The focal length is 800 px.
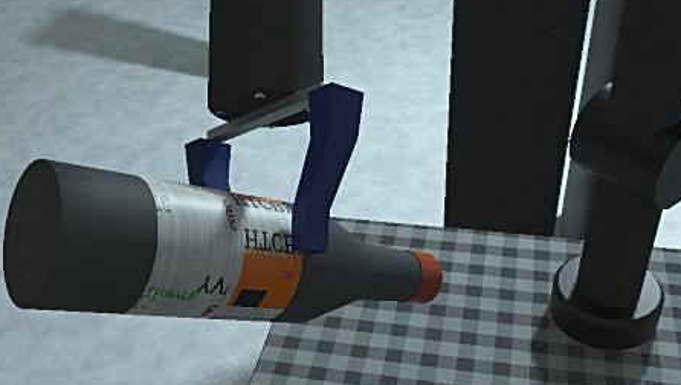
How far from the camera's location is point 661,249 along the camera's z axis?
2.469 feet

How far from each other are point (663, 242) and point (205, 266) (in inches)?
72.53

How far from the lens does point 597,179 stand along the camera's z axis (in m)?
0.60

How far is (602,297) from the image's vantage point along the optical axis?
0.64 metres

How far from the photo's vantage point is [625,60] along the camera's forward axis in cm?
53.2

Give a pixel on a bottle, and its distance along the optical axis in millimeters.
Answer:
[185,252], 327 millimeters

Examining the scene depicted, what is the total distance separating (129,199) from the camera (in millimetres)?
317

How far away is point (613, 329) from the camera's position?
0.64 meters

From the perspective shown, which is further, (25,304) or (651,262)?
(651,262)

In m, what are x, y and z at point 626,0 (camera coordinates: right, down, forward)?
(0.183, -0.122, 0.518)

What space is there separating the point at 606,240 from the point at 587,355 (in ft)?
0.34

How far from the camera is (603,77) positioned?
1.44 meters

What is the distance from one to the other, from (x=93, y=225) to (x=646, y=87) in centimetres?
38.1

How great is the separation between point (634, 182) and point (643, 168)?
1.5cm

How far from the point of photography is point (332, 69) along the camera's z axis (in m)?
2.77

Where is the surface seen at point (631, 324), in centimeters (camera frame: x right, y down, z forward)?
(23.3, 10.6, 63.4)
